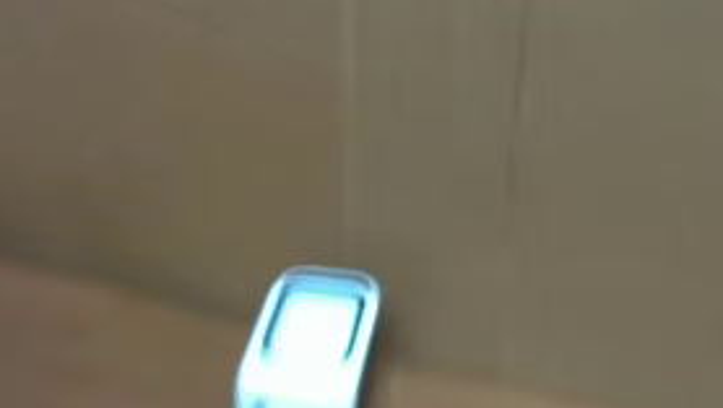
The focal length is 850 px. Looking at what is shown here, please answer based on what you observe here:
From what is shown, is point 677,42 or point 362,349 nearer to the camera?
point 677,42

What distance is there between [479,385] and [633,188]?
0.223m

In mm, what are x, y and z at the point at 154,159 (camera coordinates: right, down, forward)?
(-181, -38, 799)

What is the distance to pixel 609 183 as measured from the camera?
0.612 m

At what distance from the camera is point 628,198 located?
61.0cm

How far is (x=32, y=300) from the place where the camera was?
85.4cm

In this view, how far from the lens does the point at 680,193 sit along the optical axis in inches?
23.30

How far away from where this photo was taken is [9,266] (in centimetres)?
91.5

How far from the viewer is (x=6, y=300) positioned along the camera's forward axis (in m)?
0.855

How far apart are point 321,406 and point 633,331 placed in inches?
9.90

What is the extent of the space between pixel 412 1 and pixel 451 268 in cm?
21.7

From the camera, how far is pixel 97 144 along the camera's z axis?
0.823 metres

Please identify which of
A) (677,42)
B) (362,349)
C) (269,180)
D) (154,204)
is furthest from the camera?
(154,204)

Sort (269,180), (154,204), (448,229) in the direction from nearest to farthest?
(448,229), (269,180), (154,204)

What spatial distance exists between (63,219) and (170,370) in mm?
224

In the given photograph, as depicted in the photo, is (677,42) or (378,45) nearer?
(677,42)

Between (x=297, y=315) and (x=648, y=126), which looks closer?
(x=648, y=126)

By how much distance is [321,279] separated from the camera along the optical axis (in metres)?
0.700

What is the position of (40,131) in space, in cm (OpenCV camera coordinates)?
(-29.5, -6.6, 84.9)

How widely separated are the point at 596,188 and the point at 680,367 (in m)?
0.164

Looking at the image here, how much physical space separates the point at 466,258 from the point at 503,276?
0.110 ft

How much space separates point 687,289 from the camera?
0.615m

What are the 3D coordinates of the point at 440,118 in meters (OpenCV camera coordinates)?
(0.063, -0.065, 0.656)
